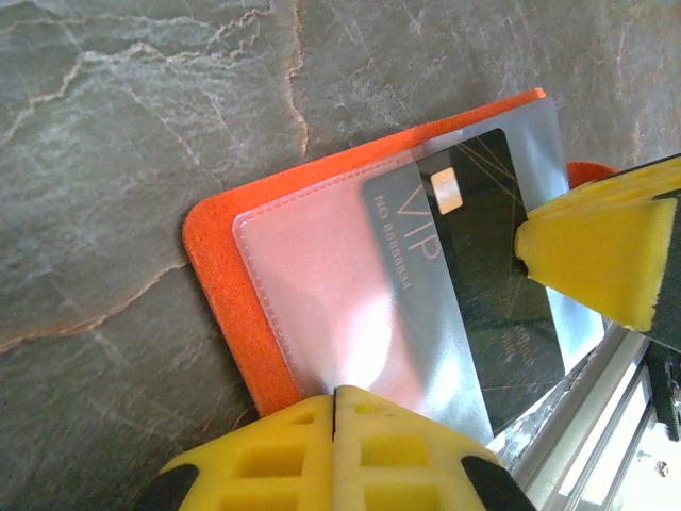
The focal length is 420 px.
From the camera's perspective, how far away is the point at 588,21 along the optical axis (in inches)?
9.23

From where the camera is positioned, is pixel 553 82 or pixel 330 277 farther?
pixel 553 82

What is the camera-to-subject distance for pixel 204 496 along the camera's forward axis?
55mm

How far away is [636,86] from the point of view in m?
0.293

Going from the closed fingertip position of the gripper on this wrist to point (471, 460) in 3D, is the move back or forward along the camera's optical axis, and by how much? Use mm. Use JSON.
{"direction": "back", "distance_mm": 32}

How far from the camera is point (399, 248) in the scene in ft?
0.342

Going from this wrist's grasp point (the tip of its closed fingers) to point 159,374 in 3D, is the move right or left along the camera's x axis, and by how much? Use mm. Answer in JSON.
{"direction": "left", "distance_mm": 33}

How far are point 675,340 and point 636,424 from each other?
19.8cm

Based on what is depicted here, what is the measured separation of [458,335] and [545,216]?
44 millimetres

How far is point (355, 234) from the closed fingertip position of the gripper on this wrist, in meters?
0.040

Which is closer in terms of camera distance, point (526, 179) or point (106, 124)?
point (106, 124)

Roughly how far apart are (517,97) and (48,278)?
5.63 inches

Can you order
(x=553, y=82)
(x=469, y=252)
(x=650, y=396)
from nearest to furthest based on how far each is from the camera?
(x=469, y=252) < (x=553, y=82) < (x=650, y=396)

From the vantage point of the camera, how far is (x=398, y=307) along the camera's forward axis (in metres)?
0.104

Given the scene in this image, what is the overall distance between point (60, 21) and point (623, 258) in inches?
5.02

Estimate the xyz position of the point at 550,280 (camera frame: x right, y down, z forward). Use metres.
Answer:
(0.063, 0.007, 0.122)

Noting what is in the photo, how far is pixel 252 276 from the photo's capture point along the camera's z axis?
0.082 m

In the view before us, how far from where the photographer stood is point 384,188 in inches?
4.02

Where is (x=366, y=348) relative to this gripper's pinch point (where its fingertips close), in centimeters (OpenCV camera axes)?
(0.6, -1.3, 0.5)

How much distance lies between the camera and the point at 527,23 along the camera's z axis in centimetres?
18.2

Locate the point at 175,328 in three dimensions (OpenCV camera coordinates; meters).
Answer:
(-0.029, 0.013, 0.076)

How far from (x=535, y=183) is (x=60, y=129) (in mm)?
128

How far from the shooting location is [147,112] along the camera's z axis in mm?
75

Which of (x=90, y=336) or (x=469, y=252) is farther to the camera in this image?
(x=469, y=252)

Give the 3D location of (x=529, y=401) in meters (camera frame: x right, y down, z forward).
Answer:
(0.062, 0.046, 0.132)

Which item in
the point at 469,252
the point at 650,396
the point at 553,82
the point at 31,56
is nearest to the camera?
the point at 31,56

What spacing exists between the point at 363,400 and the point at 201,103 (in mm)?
67
